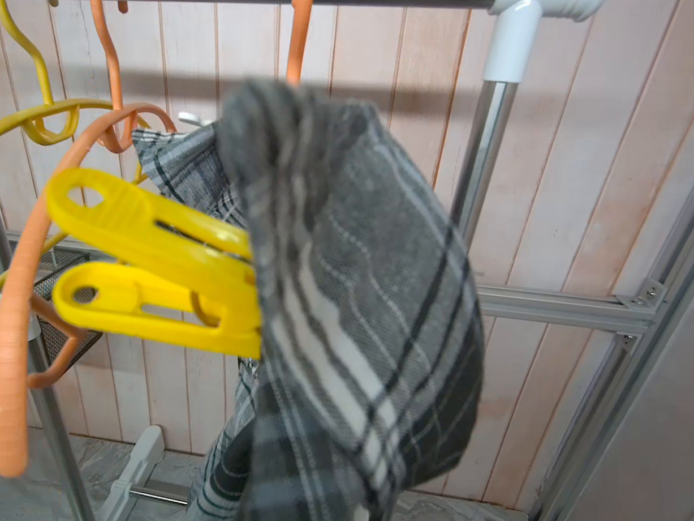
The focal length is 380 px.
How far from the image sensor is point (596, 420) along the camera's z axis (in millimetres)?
570

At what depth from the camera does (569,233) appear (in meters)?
0.505

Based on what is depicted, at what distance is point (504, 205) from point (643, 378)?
10.96 inches

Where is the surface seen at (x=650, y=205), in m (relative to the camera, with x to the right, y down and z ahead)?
(0.340, -0.056, 0.496)

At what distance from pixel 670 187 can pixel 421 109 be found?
0.950ft

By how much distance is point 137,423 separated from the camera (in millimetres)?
663

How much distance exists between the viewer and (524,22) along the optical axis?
0.757 ft

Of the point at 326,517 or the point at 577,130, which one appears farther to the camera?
the point at 577,130

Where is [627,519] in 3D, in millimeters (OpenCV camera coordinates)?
(348, 307, 520)

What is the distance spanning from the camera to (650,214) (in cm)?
50.0

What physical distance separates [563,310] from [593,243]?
8.4 centimetres

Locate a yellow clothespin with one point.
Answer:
(153, 278)

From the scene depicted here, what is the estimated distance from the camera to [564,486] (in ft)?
1.998

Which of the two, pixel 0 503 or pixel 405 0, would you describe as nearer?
pixel 405 0

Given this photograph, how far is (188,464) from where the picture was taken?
2.092 ft

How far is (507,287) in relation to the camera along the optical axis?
1.714ft

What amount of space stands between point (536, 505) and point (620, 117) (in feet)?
1.816

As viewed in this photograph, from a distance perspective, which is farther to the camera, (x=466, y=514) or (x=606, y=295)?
(x=466, y=514)
